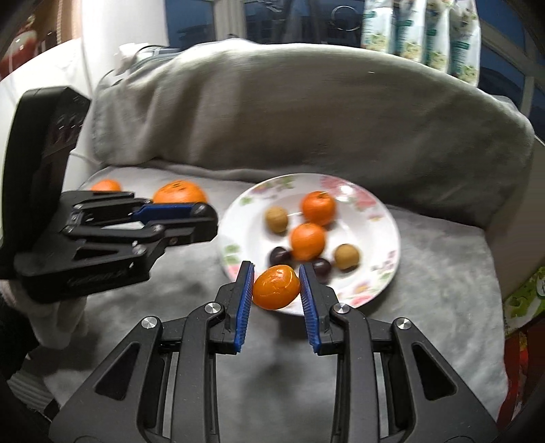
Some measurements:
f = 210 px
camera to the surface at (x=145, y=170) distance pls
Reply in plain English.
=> The z-distance from the camera to the surface at (x=145, y=170) is 36.1 cm.
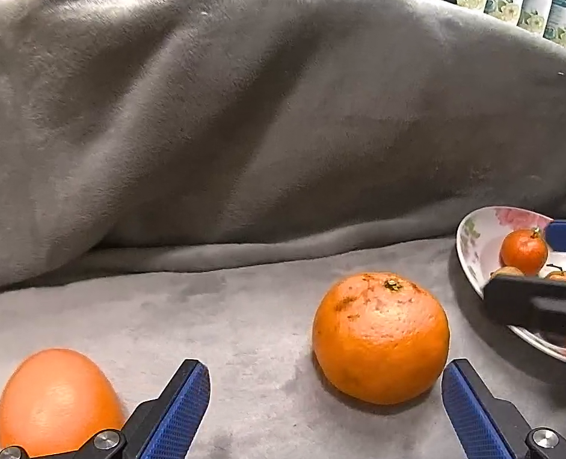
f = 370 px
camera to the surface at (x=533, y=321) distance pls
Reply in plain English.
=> The z-distance from the camera to the surface at (x=533, y=321) is 9.4 cm.
